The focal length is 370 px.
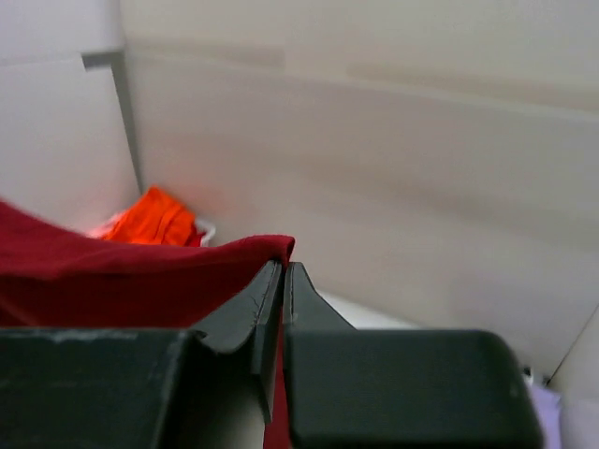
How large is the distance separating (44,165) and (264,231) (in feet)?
1.856

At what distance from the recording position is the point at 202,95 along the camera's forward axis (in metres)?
0.854

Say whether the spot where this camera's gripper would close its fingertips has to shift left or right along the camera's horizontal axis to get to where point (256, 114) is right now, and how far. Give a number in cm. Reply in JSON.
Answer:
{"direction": "left", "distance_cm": 8.9}

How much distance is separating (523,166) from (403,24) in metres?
0.326

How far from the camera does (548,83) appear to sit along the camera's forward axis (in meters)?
0.576

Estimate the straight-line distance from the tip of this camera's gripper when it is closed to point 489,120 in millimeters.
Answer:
626

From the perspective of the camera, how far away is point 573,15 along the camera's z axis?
0.530 m

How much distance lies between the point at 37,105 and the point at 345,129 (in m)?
0.714

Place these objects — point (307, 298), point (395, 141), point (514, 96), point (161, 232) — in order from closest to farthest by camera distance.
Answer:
1. point (307, 298)
2. point (514, 96)
3. point (395, 141)
4. point (161, 232)

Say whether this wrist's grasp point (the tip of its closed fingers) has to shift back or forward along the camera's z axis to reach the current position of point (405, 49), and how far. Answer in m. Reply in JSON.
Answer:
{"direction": "forward", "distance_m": 0.489}

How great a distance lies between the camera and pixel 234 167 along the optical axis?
91.2cm

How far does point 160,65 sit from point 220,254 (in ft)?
2.818

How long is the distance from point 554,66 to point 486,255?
36.2 cm

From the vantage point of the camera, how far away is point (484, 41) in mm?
587

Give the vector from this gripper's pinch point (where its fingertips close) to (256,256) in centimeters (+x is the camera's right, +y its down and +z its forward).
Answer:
(-1.3, -0.5, 1.4)

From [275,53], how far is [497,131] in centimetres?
44.7

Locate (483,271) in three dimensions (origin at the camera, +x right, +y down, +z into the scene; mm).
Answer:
(391, 89, 775)

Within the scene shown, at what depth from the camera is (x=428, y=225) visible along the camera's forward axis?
2.544 ft

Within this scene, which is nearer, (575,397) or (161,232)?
(575,397)

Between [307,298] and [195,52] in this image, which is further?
[195,52]

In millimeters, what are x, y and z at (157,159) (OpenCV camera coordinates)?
(-394, -196, 1013)

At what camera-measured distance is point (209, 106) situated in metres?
0.858

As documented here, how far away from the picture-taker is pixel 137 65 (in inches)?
35.34

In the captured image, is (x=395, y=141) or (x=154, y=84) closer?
(x=395, y=141)

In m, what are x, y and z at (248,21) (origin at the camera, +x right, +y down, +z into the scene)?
(-0.103, -0.420, 0.730)

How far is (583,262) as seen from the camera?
2.240 feet

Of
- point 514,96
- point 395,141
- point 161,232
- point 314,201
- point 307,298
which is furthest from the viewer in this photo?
point 161,232
